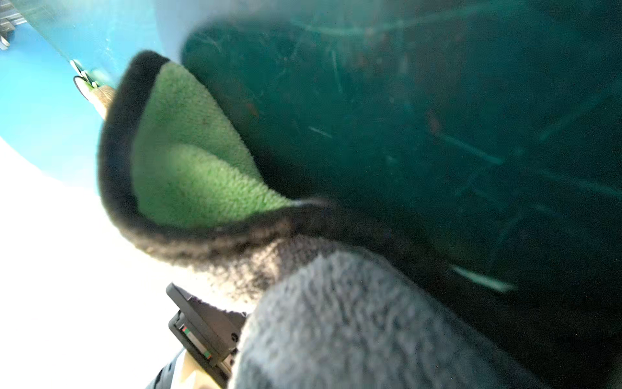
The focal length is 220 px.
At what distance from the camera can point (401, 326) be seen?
64 millimetres

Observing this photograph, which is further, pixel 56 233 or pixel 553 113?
pixel 56 233

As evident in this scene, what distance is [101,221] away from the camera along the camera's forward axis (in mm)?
577

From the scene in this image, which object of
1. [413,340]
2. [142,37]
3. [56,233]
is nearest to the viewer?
[413,340]

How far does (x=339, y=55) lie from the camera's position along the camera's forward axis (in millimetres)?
48

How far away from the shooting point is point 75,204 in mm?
550

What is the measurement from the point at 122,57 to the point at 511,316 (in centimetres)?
23.2

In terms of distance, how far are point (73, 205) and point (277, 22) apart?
2.531 ft

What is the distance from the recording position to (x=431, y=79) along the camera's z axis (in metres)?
0.043

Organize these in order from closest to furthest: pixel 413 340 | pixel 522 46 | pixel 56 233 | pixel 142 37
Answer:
pixel 522 46
pixel 413 340
pixel 142 37
pixel 56 233

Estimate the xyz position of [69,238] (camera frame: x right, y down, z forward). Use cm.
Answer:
(-60.4, 11.1, 54.7)

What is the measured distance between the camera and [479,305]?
68 millimetres

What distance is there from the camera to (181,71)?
0.089 meters

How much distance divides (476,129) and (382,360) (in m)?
0.060

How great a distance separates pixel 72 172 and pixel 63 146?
6.0cm

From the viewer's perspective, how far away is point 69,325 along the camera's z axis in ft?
1.802

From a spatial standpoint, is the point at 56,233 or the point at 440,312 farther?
the point at 56,233

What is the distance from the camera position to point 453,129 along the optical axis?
0.046 m

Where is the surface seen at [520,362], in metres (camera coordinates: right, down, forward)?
(0.063, 0.048, 0.065)

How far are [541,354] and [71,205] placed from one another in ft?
2.694

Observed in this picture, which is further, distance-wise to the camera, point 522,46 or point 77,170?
point 77,170

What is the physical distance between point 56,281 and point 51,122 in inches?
14.22

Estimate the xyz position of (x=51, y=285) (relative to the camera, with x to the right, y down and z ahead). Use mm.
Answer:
(-634, 217, 535)
